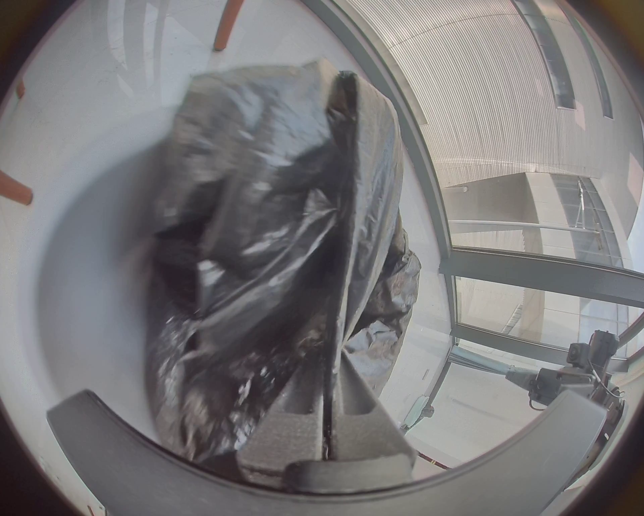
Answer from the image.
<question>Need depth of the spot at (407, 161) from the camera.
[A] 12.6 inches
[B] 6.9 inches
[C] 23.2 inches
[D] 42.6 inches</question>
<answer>[C] 23.2 inches</answer>
